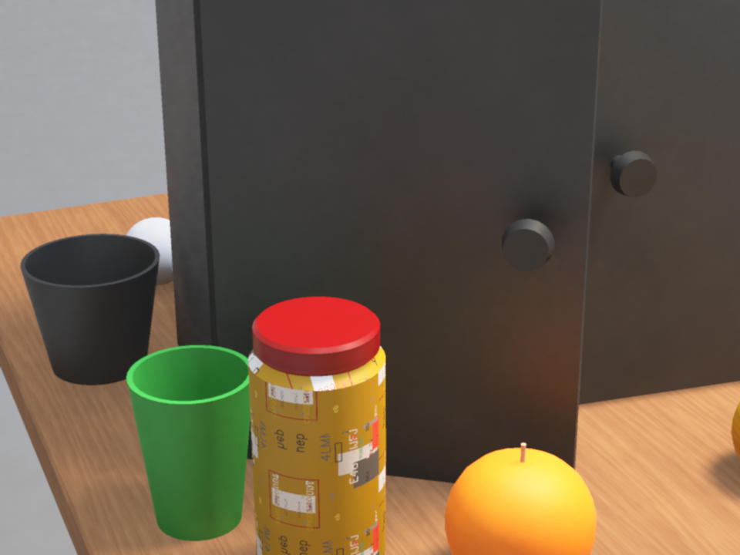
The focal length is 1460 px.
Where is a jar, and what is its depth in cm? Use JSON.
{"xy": [318, 428], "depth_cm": 69.5}
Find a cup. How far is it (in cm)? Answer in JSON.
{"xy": [95, 315], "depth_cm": 94.3}
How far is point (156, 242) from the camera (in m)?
1.09
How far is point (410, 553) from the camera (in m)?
0.79
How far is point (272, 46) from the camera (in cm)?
77.3
